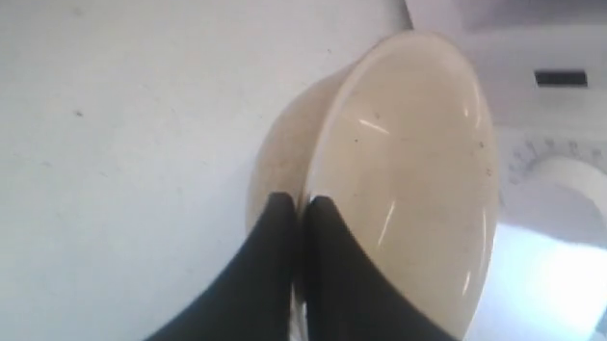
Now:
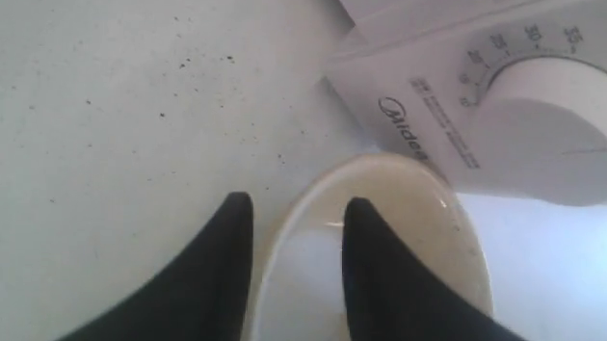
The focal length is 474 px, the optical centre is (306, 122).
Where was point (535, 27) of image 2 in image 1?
[575, 143]
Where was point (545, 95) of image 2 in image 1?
[572, 182]
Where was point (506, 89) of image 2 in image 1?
[547, 171]
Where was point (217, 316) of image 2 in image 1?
on the gripper
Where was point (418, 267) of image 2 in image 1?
on the gripper
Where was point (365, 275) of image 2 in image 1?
on the gripper
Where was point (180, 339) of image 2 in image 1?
on the gripper
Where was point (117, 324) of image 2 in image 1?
on the gripper
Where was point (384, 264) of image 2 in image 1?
on the gripper
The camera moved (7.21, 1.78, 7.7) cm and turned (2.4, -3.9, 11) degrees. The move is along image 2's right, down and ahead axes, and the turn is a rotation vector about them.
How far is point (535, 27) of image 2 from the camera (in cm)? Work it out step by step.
Match in image 1: (575, 143)
Lens distortion: small
Without the rotation = (575, 143) rotated by (-2.4, 3.9, -11) degrees = (620, 107)
Shift in x = 620 − 535 = 85 px
Pixels from centre = 620 − 306 = 314 px
Depth = (focal length × move right − pixels from centre × move ahead) ÷ shift = (474 × 7.21 − 314 × 7.7) ÷ 85 = (3417.54 − 2417.8) ÷ 85 = 999.74 ÷ 85 = 11.8 cm
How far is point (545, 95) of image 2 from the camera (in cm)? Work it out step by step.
Match in image 1: (572, 182)
Lens distortion: small
Without the rotation = (572, 182) rotated by (-2.4, 3.9, -11) degrees = (626, 148)
Shift in x = 626 − 545 = 81 px
Pixels from centre = 626 − 306 = 320 px
Depth = (focal length × move right − pixels from centre × move ahead) ÷ shift = (474 × 7.21 − 320 × 7.7) ÷ 81 = (3417.54 − 2464) ÷ 81 = 953.54 ÷ 81 = 11.8 cm
